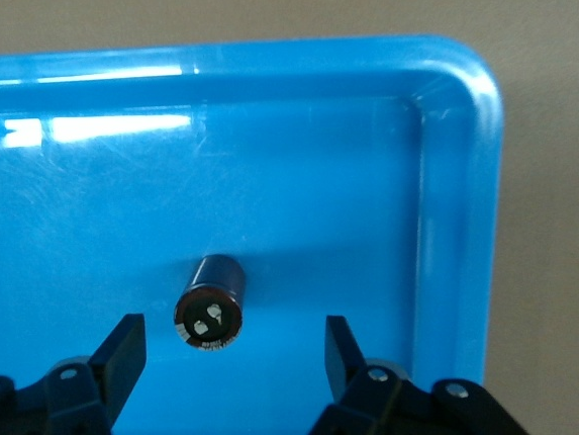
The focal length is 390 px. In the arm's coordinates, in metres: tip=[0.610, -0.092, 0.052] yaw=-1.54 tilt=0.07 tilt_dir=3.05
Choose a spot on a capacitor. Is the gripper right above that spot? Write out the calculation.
Capacitor: pixel (210, 301)
Where the gripper would land: (234, 341)
Error right in the image ≈ -0.009 m
Error up in the image ≈ 0.018 m
Image right, in the arm's axes = (cos(yaw), sin(yaw)) = (cos(-1.54), sin(-1.54)) = (0.031, -1.000)
Image up, in the arm's axes = (-sin(yaw), cos(yaw)) = (1.000, 0.031)
Move = error right × image right + error up × image up = -0.009 × (0.031, -1.000) + 0.018 × (1.000, 0.031) = (0.018, 0.010) m
Goal = tip + move = (0.610, -0.092) + (0.018, 0.010) = (0.628, -0.082) m
Distance to move = √(0.018² + 0.010²) = 0.021 m
Lined up (within 0.02 m)? 0.021 ≥ 0.02, so no
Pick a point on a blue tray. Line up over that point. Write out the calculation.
Blue tray: pixel (336, 152)
Where the gripper would land: (234, 341)
Error right in the image ≈ 0.051 m
Error up in the image ≈ 0.077 m
Image right, in the arm's axes = (cos(yaw), sin(yaw)) = (cos(-1.54), sin(-1.54)) = (0.031, -1.000)
Image up, in the arm's axes = (-sin(yaw), cos(yaw)) = (1.000, 0.031)
Move = error right × image right + error up × image up = 0.051 × (0.031, -1.000) + 0.077 × (1.000, 0.031) = (0.079, -0.049) m
Goal = tip + move = (0.610, -0.092) + (0.079, -0.049) = (0.689, -0.141) m
Distance to move = √(0.079² + (-0.049)²) = 0.093 m
Lined up before moving (within 0.02 m)? 0.093 ≥ 0.02, so no
